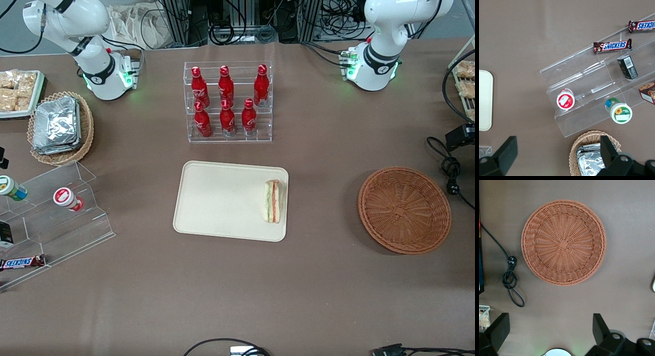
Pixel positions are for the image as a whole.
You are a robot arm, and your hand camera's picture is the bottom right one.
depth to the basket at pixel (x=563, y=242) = 52.7 cm
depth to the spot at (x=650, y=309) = 60.2 cm
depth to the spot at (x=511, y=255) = 56.2 cm
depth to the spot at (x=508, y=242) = 54.9 cm
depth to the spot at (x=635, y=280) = 57.0 cm
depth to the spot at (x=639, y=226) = 51.5 cm
